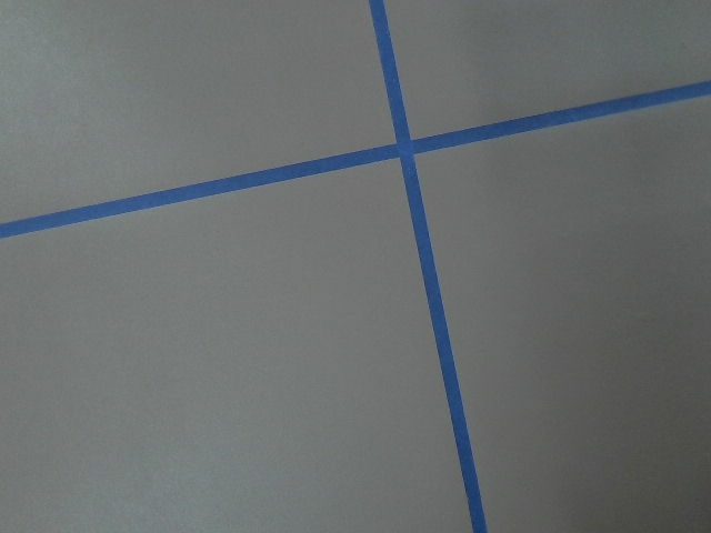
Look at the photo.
1. How much distance separates the camera from the spot at pixel <673, 27> (meters)?
0.358
2. How much distance separates the camera from the spot at pixel <163, 275> (meters)?
0.368
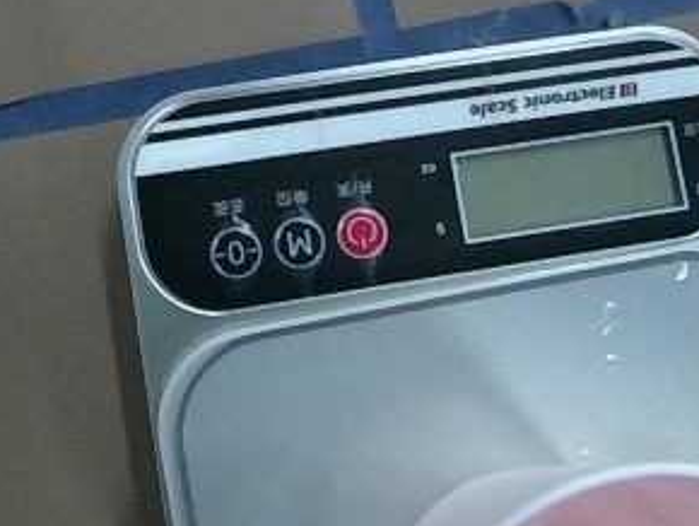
3. How much distance separates the camera from the spot at pixel <432, 503> (meters)?
0.245
4. How much distance separates the camera from the spot at pixel <360, 377> (meters)?
0.244
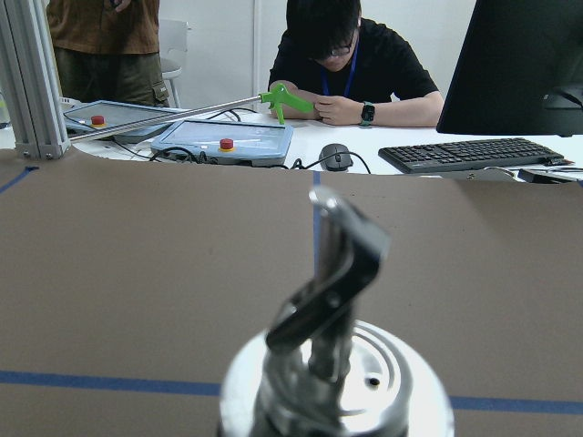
5. How much distance separates the camera from the spot at pixel <12, 200> (meters)?
0.508
6. How much distance separates the camera from the spot at pixel <91, 92> (meters)?
1.566
